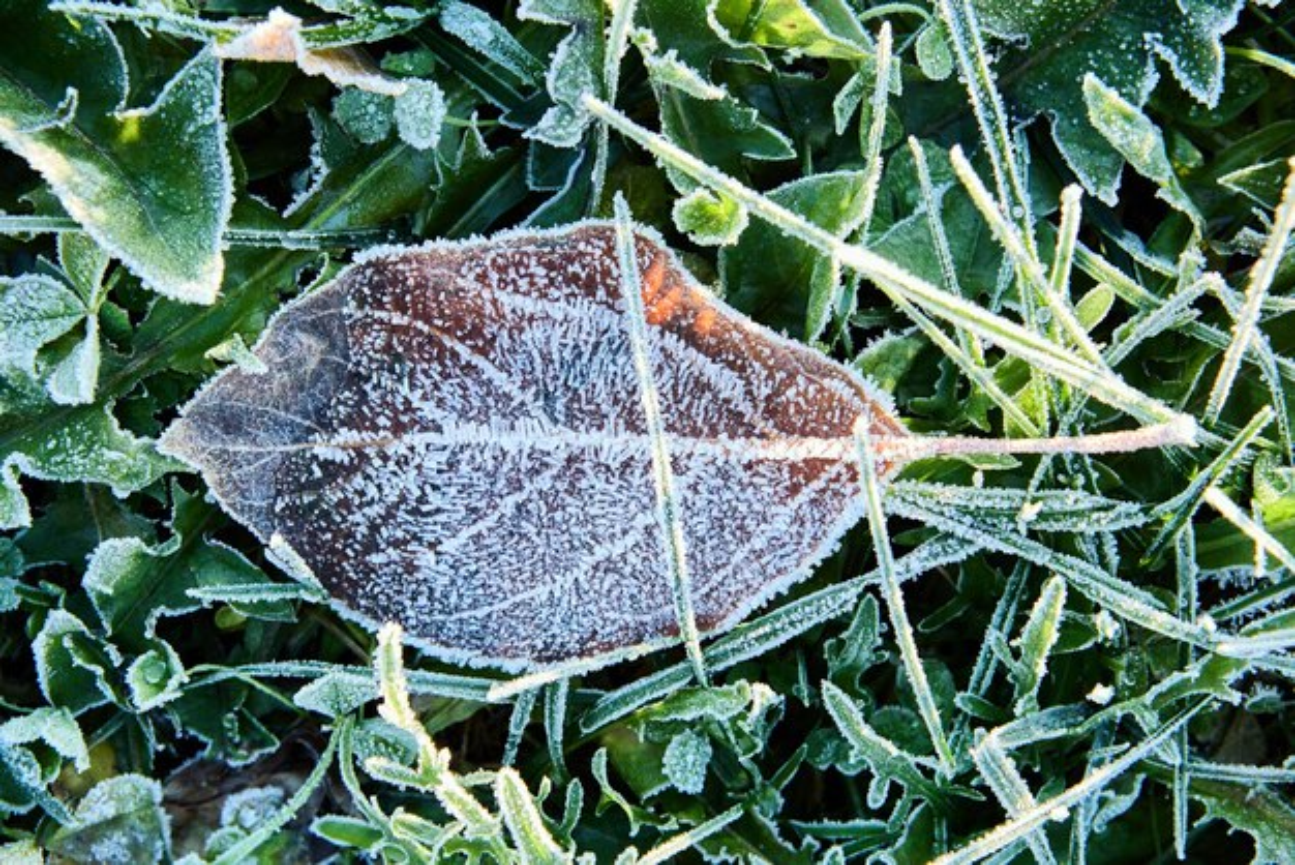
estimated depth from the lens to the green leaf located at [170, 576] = 20.8 cm
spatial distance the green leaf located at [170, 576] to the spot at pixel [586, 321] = 5.4 cm
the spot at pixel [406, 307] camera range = 19.2 cm
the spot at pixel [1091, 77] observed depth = 19.9 cm
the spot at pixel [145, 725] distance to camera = 21.2 cm
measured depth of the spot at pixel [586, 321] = 19.1 cm
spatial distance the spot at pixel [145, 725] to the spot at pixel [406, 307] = 5.6 cm
